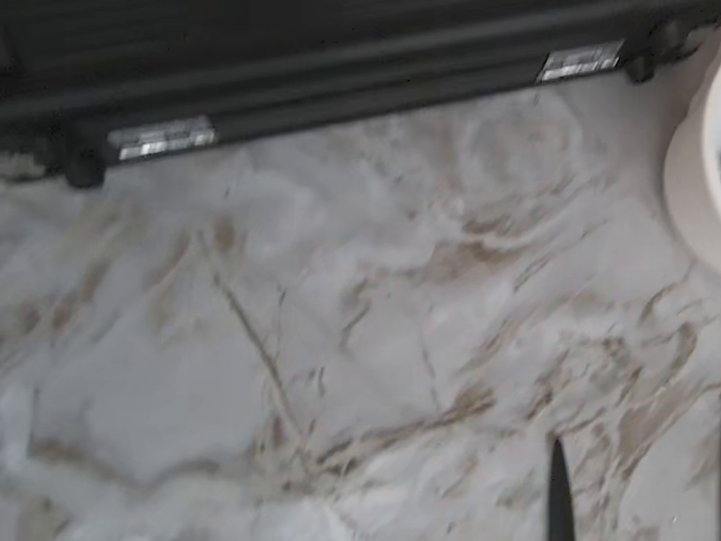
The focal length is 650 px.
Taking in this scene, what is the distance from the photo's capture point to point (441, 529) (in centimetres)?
26.7

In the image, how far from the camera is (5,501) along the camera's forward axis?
276 millimetres

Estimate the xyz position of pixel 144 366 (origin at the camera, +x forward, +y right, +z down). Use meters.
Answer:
(0.279, -0.079, 0.036)

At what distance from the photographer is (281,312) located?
0.917 feet

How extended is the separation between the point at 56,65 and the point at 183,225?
72 mm

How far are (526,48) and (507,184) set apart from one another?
6.1 cm

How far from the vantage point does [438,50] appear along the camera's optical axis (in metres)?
0.232

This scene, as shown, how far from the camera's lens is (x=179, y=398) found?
0.910 feet

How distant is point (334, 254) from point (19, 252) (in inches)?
4.55

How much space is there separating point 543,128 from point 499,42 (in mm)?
63

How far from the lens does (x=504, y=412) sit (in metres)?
0.271

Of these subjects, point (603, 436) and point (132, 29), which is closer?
point (132, 29)

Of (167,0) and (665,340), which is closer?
(167,0)

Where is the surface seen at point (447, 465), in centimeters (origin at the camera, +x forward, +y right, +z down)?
(27.0, 3.8, 7.8)

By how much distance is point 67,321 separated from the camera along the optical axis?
0.282 metres

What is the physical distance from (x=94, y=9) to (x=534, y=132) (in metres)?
0.166

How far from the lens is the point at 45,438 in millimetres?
278

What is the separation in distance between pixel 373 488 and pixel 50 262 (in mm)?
149

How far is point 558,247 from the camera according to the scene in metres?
0.277

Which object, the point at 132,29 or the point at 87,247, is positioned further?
the point at 87,247

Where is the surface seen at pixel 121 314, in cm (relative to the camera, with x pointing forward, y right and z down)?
(28.2, -8.7, 1.7)
